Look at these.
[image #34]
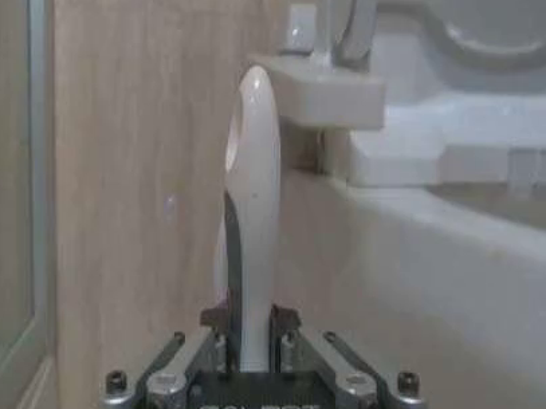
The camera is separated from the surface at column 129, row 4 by 27.6 in.
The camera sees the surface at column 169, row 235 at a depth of 28.5 in.
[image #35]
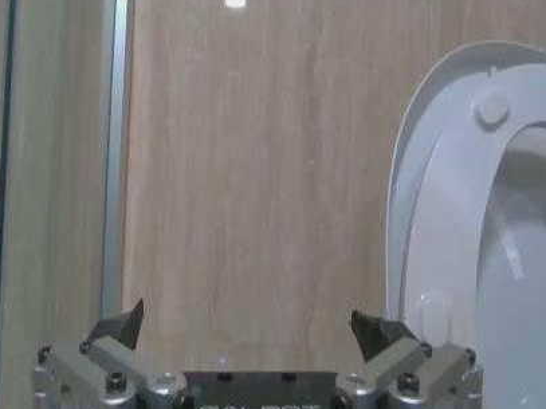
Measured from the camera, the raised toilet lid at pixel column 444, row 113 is 23.0 in away.
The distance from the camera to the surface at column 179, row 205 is 32.3 in.
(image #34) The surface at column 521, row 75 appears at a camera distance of 19.4 in.
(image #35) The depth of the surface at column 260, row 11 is 33.8 in.
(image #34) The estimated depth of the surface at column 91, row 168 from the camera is 27.3 in.
